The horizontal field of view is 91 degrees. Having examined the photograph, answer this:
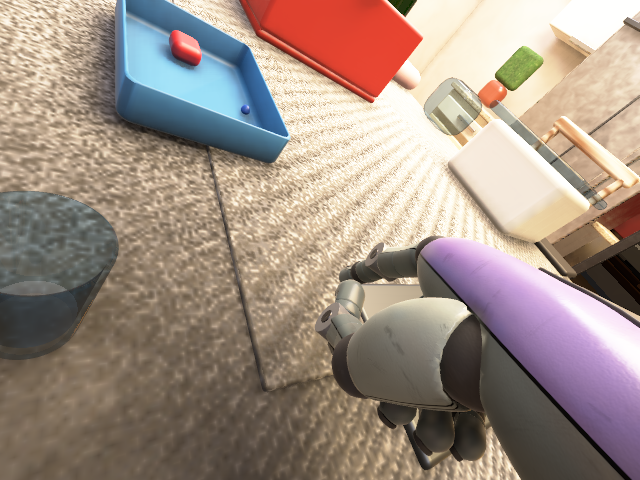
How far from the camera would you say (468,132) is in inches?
106.32

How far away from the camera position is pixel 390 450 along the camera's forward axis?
0.200 metres

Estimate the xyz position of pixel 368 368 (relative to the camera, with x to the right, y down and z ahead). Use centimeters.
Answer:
(1.4, 3.8, 9.3)

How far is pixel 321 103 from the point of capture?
0.540 metres

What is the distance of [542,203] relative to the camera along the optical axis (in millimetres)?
660

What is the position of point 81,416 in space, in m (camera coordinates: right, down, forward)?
(-0.095, 0.071, 0.126)

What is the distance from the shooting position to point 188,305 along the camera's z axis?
0.181m

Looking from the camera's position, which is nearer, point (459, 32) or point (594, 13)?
point (594, 13)

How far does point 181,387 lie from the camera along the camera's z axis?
0.503 ft

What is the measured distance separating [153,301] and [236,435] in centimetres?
8.1

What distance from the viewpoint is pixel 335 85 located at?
0.672 m

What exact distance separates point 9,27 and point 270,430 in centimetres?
33.4

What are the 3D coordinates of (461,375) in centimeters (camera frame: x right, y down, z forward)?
(3.2, 3.1, 7.2)

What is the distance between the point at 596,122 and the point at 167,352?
8.921 ft

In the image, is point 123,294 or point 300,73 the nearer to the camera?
point 123,294

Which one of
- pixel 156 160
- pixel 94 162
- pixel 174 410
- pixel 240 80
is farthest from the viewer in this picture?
pixel 240 80

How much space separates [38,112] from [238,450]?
236mm

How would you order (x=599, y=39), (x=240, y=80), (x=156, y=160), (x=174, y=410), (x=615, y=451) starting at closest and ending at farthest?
(x=615, y=451)
(x=174, y=410)
(x=156, y=160)
(x=240, y=80)
(x=599, y=39)

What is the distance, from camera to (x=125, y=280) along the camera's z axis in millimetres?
169

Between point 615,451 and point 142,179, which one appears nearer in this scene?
point 615,451

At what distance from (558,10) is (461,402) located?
405.7cm

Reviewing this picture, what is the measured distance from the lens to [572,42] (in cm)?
250.0
